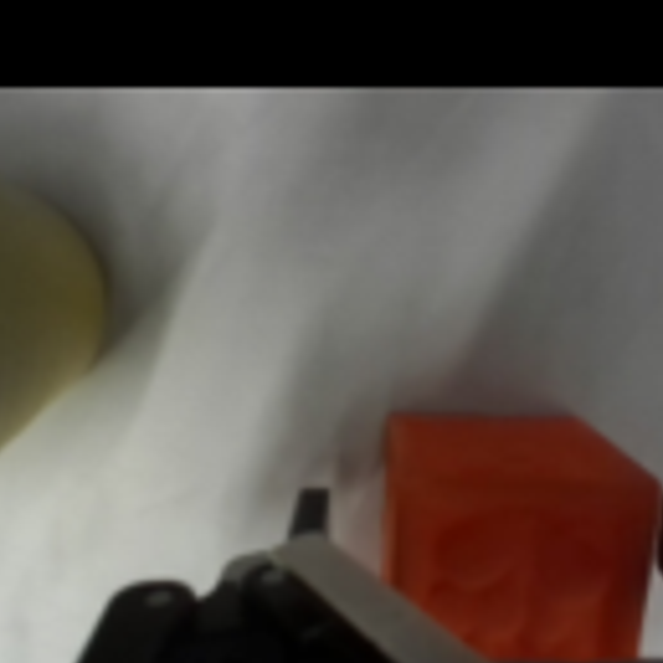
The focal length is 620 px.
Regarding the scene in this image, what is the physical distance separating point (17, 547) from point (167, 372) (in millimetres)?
71

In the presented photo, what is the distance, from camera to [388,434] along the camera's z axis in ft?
0.537

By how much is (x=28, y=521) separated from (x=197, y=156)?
0.114 m

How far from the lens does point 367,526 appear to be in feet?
0.575

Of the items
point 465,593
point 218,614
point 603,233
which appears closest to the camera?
point 218,614

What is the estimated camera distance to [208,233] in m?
0.169

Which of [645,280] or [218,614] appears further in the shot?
[645,280]

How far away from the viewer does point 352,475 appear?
0.174 metres

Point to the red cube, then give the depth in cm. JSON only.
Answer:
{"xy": [516, 542], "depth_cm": 12.1}

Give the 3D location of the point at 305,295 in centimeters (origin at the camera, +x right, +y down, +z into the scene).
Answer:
(-0.7, -0.9, 16.9)

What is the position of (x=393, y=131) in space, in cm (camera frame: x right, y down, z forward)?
(1.6, -5.0, 16.4)

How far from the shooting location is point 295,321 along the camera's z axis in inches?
6.70

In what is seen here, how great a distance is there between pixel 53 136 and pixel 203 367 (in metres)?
0.067

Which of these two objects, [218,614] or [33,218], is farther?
[33,218]

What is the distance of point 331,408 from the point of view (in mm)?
172

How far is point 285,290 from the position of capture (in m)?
0.170

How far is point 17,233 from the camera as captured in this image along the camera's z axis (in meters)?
0.124

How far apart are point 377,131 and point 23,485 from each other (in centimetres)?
13.8
